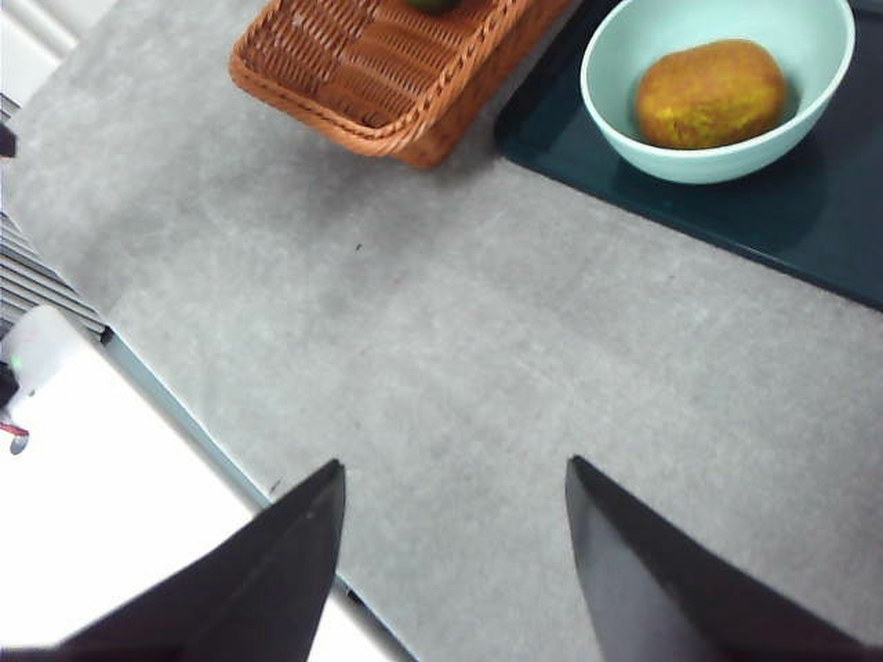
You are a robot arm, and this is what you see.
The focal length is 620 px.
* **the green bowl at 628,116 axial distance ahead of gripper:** 25.5 centimetres.
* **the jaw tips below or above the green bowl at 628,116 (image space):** Below.
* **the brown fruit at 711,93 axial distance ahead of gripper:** 21.5 centimetres.
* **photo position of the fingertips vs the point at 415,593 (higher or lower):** Higher.
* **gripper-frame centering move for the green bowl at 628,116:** Right 9.5 centimetres; up 5.7 centimetres.
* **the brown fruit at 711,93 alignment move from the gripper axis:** Right 12.3 centimetres; up 6.9 centimetres.
